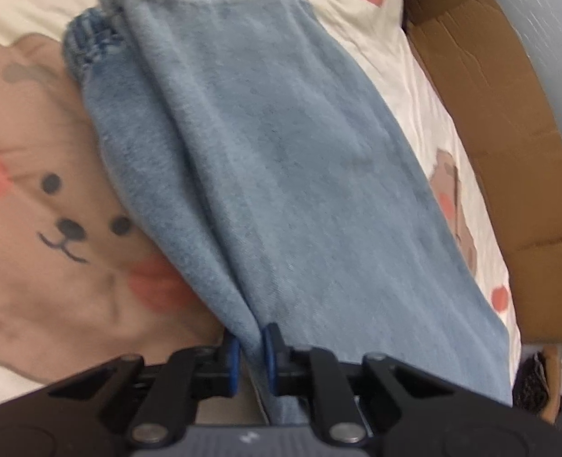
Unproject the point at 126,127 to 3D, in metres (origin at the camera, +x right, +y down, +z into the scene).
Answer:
(-0.060, -0.041, 0.118)

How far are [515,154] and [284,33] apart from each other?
57.2 cm

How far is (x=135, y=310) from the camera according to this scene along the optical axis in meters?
0.139

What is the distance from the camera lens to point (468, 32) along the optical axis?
19.96 inches

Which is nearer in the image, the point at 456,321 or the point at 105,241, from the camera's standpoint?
the point at 105,241

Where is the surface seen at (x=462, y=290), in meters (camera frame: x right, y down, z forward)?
(0.165, 0.053, 0.266)

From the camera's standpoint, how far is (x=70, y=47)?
11.7cm

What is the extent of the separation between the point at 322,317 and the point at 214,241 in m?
0.067

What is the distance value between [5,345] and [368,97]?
276 mm

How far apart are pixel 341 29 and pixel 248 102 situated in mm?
227

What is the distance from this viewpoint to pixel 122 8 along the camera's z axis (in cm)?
11.8

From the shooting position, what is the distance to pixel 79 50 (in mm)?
117

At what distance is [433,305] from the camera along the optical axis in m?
0.227

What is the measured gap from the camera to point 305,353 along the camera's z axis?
99 mm

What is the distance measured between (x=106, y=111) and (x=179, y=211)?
52mm

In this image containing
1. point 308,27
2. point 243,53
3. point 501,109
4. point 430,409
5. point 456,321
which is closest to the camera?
point 430,409

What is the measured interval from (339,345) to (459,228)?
32.5 centimetres

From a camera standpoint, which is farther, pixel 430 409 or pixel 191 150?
pixel 191 150

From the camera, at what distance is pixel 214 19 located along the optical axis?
157 millimetres

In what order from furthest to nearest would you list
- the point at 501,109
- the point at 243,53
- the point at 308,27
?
the point at 501,109, the point at 308,27, the point at 243,53

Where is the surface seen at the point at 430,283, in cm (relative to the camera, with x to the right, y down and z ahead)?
(11.5, 4.0, 23.5)

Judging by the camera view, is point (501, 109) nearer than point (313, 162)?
No

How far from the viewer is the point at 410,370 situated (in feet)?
0.265
